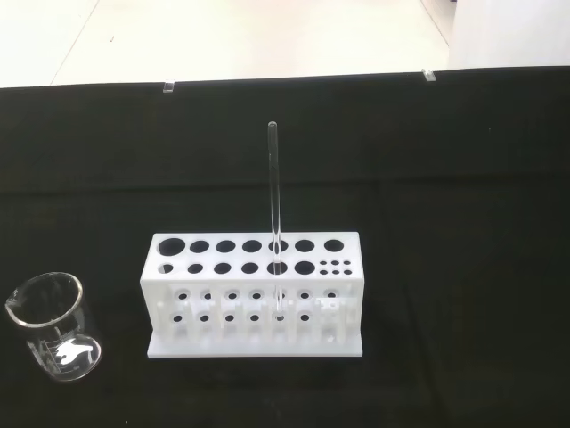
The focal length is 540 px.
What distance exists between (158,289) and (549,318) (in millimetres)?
435

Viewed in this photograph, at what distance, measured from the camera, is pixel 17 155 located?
0.882 m

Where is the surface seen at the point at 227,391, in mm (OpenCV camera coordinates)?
(-61, 180, 555)

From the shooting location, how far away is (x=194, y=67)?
8.384 feet

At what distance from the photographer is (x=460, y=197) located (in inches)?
30.85

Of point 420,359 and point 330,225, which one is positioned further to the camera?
point 330,225

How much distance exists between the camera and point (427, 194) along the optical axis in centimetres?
79.0

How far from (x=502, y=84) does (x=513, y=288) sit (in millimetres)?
524

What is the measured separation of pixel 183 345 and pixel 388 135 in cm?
50.7

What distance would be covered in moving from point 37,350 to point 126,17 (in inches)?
111.34

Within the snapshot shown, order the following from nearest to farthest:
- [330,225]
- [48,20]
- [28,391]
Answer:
[28,391]
[330,225]
[48,20]

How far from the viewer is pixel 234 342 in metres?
0.590

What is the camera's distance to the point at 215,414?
0.537m

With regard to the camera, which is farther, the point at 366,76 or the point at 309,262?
the point at 366,76

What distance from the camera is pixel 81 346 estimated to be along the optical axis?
55.7 centimetres

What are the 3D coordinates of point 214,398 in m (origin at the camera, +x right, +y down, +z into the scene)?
(-0.074, 0.185, 0.550)

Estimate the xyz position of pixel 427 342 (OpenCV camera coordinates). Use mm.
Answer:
(152, 140, 597)

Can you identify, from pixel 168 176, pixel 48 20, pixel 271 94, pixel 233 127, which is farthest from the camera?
pixel 48 20

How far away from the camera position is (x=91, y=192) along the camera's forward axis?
2.652ft

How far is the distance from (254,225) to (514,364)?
0.360 meters

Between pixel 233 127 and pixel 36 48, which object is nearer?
pixel 233 127

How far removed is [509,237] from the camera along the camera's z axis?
2.362 ft

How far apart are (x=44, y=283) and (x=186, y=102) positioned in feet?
1.746
